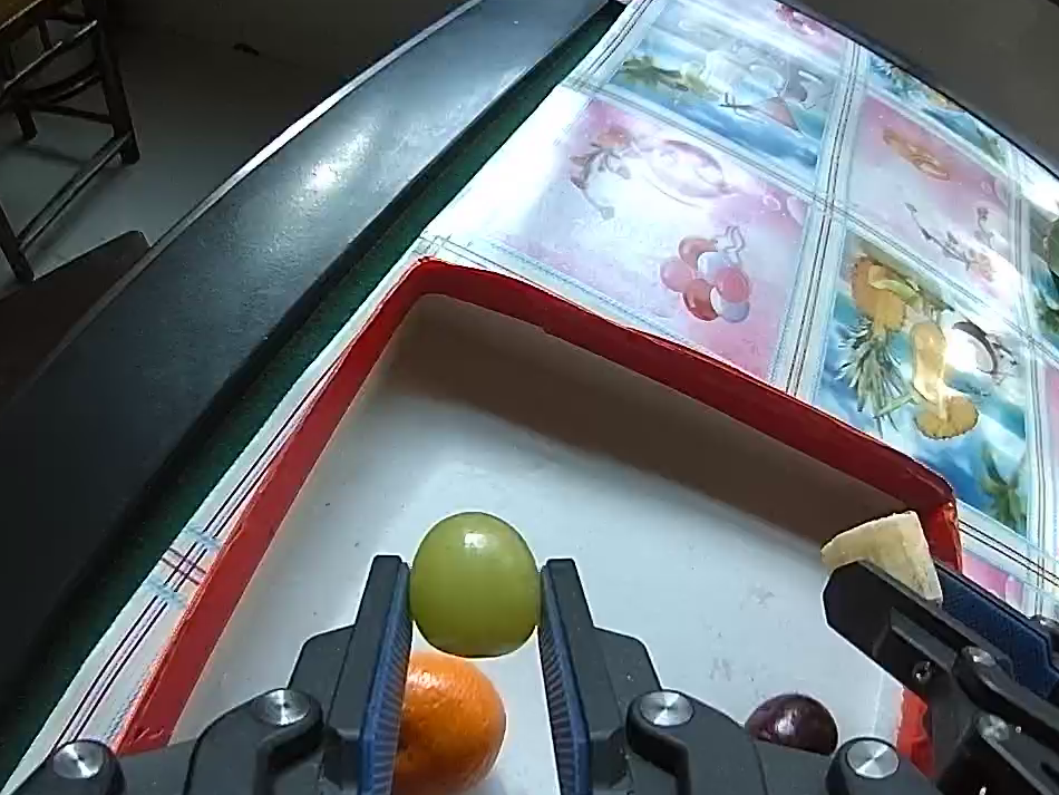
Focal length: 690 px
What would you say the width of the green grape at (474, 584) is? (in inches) 0.9 in.
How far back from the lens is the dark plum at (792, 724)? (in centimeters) 15.3 cm.
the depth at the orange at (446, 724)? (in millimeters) 135 mm.
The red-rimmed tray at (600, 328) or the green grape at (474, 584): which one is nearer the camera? The green grape.
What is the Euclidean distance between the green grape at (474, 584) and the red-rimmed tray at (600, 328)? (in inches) 4.6 in.
